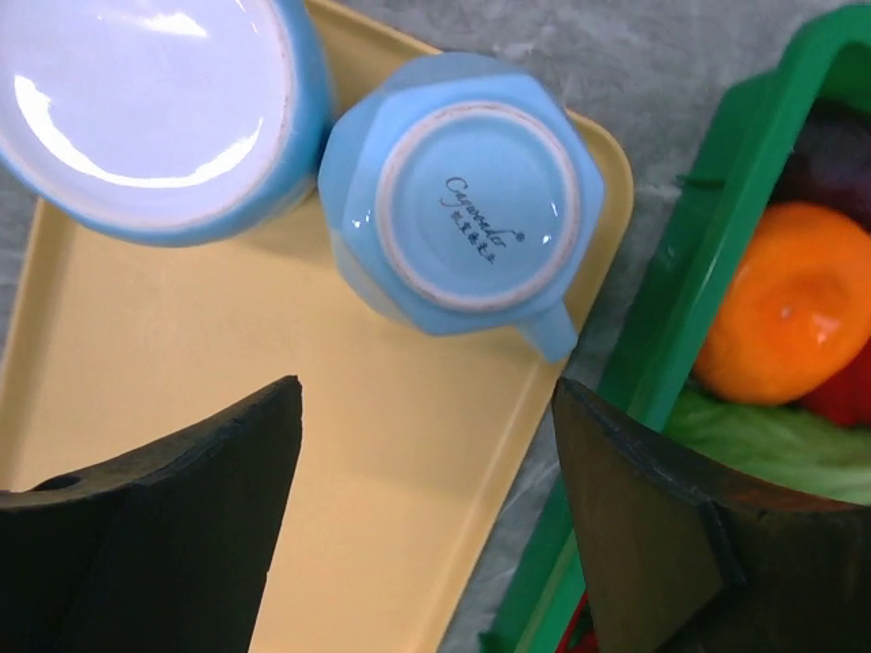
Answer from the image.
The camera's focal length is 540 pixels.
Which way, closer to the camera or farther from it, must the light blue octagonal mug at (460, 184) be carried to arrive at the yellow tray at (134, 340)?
Farther

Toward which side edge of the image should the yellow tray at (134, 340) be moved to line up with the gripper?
Right

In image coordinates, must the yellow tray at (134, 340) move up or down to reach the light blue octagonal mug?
Up

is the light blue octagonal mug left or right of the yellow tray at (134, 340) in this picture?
Right

